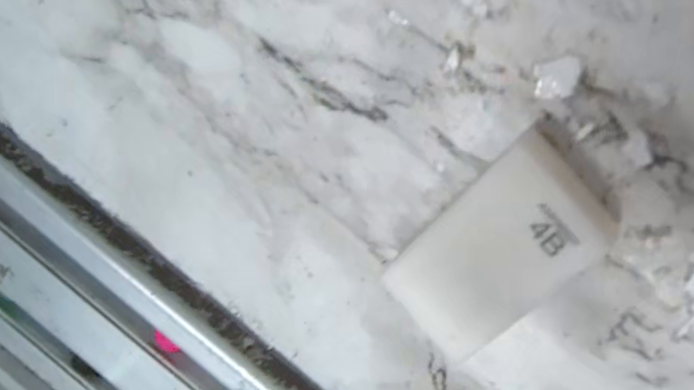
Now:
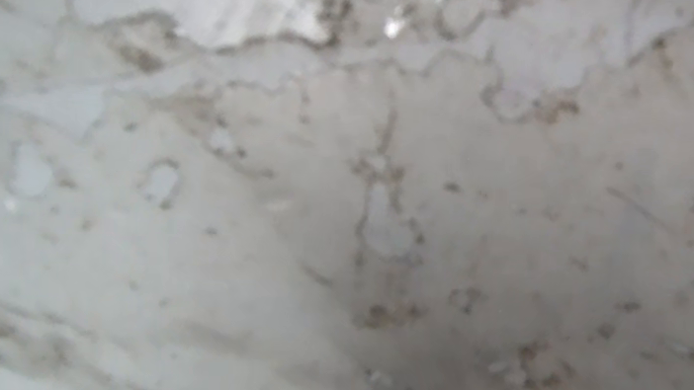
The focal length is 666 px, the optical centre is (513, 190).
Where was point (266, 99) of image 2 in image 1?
out of view
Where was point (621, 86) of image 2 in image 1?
out of view
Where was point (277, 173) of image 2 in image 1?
out of view
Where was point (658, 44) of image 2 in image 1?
out of view
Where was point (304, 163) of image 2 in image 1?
out of view
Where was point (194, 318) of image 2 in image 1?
out of view
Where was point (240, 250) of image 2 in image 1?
out of view
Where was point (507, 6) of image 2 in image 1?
out of view
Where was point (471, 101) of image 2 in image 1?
out of view
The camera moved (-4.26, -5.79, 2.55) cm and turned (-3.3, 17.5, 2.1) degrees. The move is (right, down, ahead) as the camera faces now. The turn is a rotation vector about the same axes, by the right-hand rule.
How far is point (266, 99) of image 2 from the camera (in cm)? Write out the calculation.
Match in image 1: out of view, so can't triangulate
Depth by eye ≈ 6.9 cm
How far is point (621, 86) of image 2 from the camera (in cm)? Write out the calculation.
Match in image 1: out of view, so can't triangulate
Depth by eye ≈ 6.8 cm
